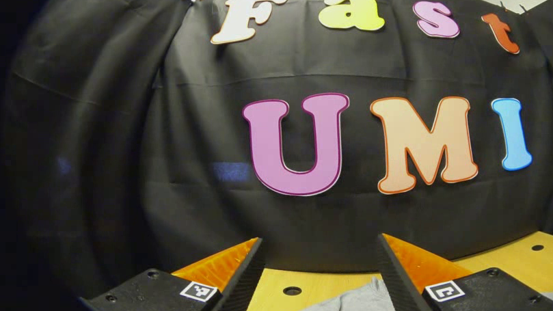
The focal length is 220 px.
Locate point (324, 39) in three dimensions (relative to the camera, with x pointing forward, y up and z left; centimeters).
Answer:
(62.0, 43.5, -14.1)

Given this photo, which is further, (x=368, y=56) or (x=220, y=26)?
(x=220, y=26)

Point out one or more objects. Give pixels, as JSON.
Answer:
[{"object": "table", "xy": [541, 265]}]

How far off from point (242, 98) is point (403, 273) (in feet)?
2.20

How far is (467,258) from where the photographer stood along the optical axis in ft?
1.42

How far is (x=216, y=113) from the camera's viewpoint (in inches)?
27.08

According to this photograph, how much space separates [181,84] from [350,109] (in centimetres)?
59.1

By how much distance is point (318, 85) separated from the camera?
0.61 metres

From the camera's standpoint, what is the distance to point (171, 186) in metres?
0.69

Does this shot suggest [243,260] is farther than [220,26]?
No

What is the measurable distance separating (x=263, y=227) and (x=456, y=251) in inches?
24.94

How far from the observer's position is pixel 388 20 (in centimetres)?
57.6

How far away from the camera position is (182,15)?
0.73 metres

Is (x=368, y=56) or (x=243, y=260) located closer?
(x=243, y=260)

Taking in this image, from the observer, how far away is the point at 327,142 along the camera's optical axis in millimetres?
560

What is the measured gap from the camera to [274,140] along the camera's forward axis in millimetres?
635

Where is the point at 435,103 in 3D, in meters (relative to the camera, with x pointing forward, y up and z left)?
(0.532, 0.182, -0.488)

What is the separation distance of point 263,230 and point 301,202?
0.17m
